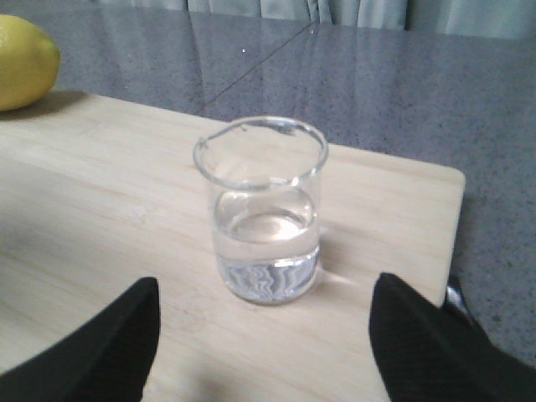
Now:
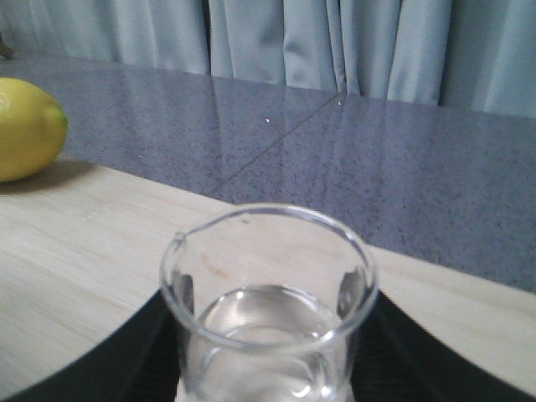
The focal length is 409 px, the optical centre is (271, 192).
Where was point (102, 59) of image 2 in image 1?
[78, 0]
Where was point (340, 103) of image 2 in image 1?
[312, 31]
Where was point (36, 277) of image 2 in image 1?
[52, 178]
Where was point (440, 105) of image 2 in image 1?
[406, 29]
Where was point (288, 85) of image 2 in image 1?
[263, 16]
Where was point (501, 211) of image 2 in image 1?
[444, 116]
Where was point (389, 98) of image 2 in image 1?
[359, 25]
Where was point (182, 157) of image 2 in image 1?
[165, 86]
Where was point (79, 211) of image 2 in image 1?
[79, 129]
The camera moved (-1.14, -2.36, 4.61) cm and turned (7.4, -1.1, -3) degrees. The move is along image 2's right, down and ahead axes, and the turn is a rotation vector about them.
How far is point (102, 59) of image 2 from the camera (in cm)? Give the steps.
Same point in image 1: (78, 0)
Lens distortion: small
Without the rotation = (78, 0) rotated by (-7.4, 1.1, 3) degrees = (105, 54)
Shift in y = 54 - 59 = -5 px, too small to triangulate
Estimated depth ≈ 71.8 cm
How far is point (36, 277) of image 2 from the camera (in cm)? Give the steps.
Same point in image 1: (52, 178)
Lens distortion: small
Without the rotation = (52, 178) rotated by (-7.4, 1.1, 3) degrees = (61, 220)
Shift in y = 220 - 277 = -57 px
Pixels from centre = 220 - 192 = 28 px
Depth = (focal length * move down - pixels from centre * move ahead) / shift = (409 * (-2.36) - 28 * 4.61) / (-57) = (-965.24 - 129.08) / (-57) = -1094.32 / (-57) = 19.2 cm
